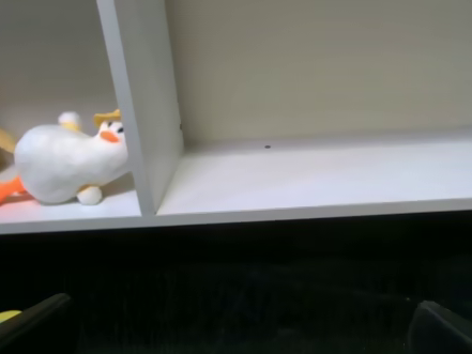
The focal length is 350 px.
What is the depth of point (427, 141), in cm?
44.3
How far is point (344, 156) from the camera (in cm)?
41.3
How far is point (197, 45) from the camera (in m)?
0.43
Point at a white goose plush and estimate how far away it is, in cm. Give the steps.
Location: (69, 162)
Edge pixels: (44, 125), (48, 202)
Apparent span = √((48 - 44)² + (202 - 125)²) = 77 px
Real span ≈ 7.3 cm
Distance = focal length · real span / apparent span = 350 · 7.3 / 77 = 33.2 cm
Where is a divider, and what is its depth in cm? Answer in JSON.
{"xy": [133, 17], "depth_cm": 29.0}
